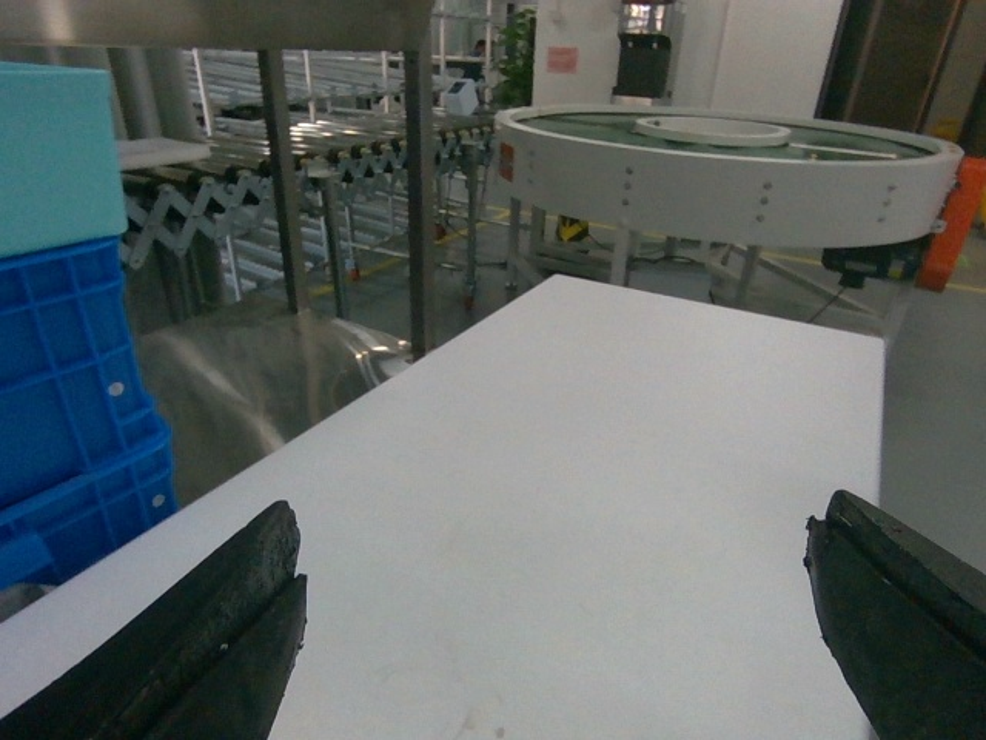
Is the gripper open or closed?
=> It is open.
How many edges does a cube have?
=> Twelve edges
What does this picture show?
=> It shows a bare white tabletop between two dark gripper fingers, in an industrial space with conveyors and plastic crates.
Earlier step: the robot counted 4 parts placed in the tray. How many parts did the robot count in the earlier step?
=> The robot counted 4 parts.
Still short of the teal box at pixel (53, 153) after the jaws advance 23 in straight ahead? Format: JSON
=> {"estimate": false}
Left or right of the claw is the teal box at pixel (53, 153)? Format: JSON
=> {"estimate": "left"}
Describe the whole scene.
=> A white table with nothing on it stretches away from two dark gripper fingers in the foreground. Blue plastic crates with a teal box on top are stacked at the left, next to a metal frame. Behind the table are a roller conveyor and a large round white machine on legs.
